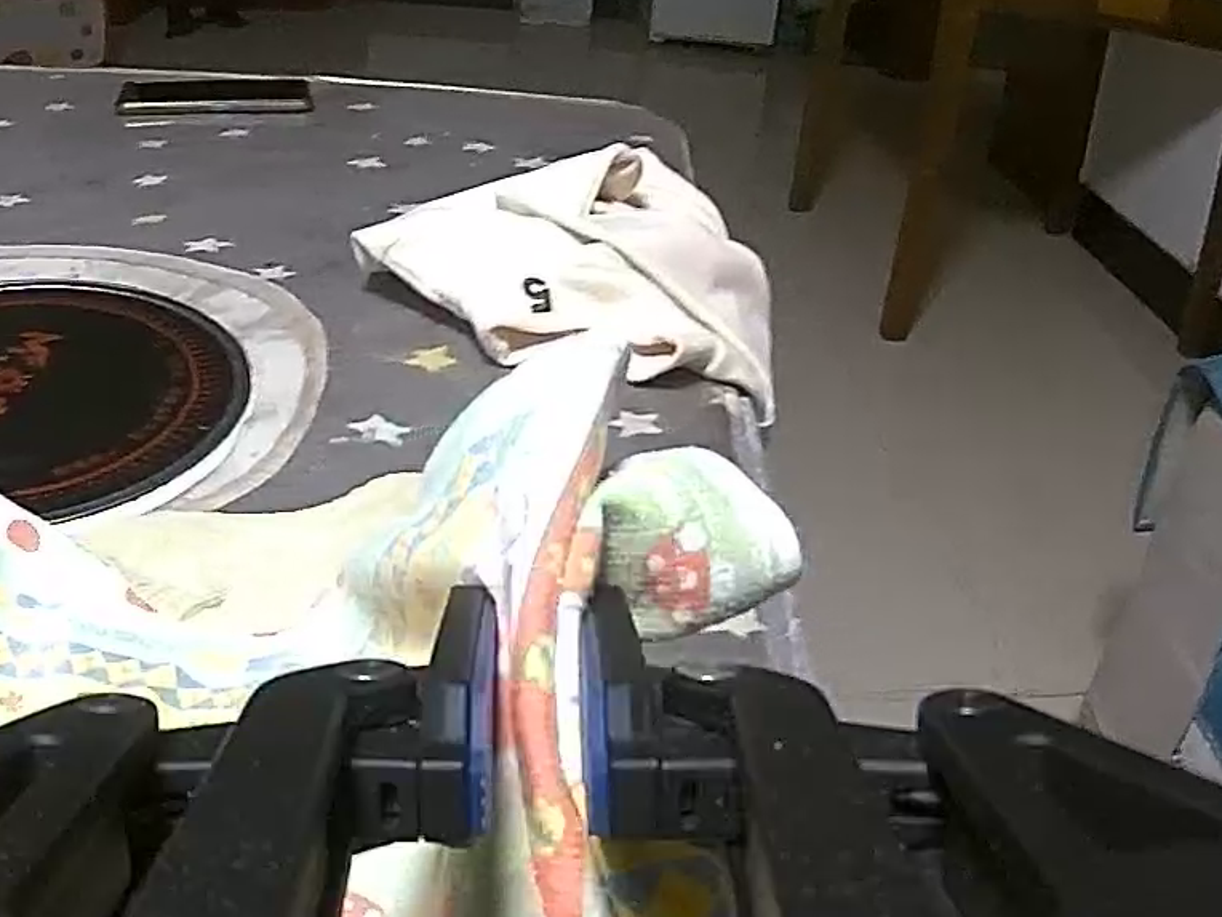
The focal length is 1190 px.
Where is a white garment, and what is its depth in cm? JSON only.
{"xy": [597, 242], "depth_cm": 62.0}
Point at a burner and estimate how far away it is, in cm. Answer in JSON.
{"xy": [55, 394], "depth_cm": 52.0}
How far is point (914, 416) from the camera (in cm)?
198.6
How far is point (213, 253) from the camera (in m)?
0.673
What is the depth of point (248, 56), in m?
3.895
